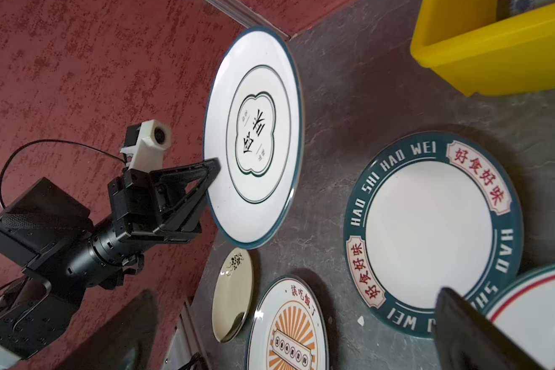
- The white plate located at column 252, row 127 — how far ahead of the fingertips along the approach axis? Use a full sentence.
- The gripper's remaining advance to be level with the white plate located at column 252, row 127 is 178 mm.
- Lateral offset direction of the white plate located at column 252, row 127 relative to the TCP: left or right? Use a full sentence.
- In this image, the white plate located at column 252, row 127 sits on the gripper's left.
